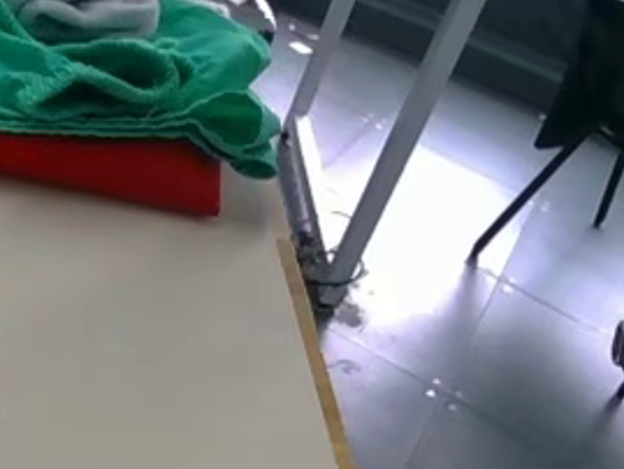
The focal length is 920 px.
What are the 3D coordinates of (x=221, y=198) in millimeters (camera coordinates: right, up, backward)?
(-43, 17, -428)

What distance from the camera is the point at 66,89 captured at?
1.327 ft

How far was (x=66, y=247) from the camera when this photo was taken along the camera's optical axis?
0.358 metres

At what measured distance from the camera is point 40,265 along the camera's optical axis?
1.125 ft

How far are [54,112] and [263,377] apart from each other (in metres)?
0.152

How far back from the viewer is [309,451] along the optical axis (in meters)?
0.320

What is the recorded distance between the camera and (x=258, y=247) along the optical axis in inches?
16.15

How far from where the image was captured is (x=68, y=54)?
0.425 meters

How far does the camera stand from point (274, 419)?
1.071ft

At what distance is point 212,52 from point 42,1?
0.099 m

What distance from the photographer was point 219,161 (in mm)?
444

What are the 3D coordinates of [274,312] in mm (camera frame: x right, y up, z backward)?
(-16, -32, -377)

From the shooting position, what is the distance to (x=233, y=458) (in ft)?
0.993

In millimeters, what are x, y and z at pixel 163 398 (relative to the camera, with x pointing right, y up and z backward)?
(-51, -56, -312)
